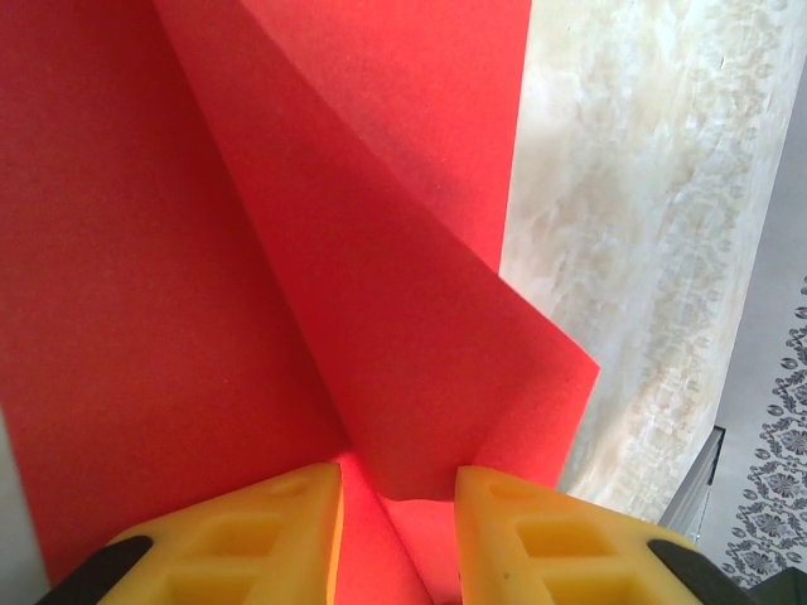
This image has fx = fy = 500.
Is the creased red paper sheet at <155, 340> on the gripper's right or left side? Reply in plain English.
Confirmed: left.
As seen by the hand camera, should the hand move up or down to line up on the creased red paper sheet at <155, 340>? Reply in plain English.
Up, toward the creased red paper sheet at <155, 340>.
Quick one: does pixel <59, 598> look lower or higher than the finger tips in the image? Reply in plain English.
Pixel <59, 598> is lower in the image.
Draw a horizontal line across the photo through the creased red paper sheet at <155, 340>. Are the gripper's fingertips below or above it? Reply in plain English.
The gripper's fingertips appear below the creased red paper sheet at <155, 340> in the photo.
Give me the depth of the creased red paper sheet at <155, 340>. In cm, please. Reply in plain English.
6 centimeters.
